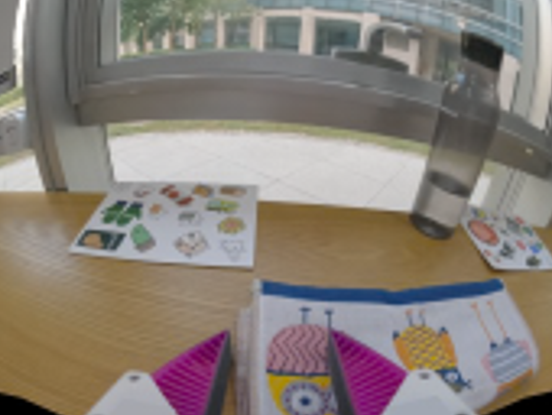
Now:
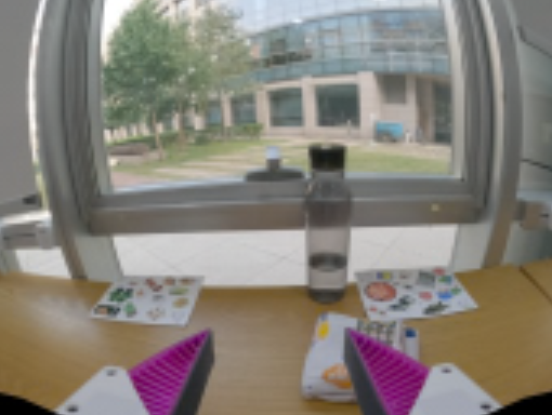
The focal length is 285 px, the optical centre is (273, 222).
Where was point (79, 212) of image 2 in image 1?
[67, 92]
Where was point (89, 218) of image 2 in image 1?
[79, 100]
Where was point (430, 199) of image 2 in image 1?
[524, 139]
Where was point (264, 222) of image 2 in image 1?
[353, 117]
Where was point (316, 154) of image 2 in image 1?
[475, 42]
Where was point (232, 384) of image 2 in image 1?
hidden
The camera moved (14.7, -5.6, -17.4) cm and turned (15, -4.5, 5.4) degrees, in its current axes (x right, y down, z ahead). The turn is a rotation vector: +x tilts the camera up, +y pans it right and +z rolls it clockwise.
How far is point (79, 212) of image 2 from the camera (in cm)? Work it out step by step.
Match in image 1: (67, 92)
Lens distortion: too large to triangulate
Depth by eye ≈ 54.2 cm
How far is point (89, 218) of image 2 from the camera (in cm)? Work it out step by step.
Match in image 1: (79, 100)
Lens distortion: too large to triangulate
Depth by eye ≈ 56.1 cm
